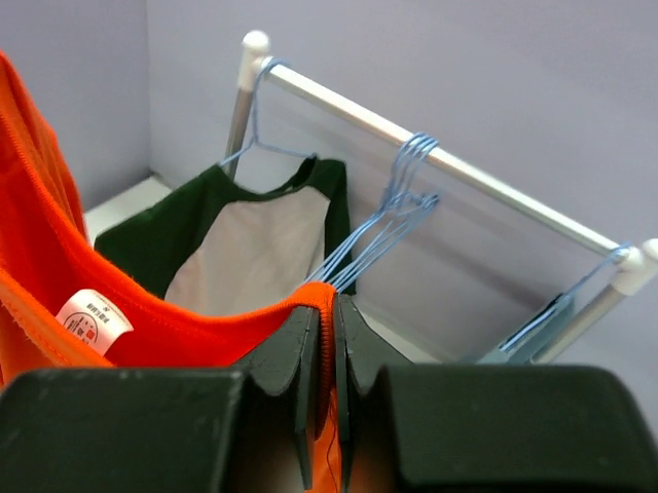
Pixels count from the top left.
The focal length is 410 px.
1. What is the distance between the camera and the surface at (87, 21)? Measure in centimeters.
64.8 cm
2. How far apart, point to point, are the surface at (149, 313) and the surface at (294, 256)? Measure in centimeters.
58.3 cm
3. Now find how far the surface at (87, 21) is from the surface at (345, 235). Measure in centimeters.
56.2 cm
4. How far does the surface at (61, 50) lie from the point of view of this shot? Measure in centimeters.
63.7 cm
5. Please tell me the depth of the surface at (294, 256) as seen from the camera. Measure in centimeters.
74.2 cm
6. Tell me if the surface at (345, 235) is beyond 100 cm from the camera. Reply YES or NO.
NO
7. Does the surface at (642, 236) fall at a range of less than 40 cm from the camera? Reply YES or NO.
NO
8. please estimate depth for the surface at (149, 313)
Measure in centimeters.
15.9 cm
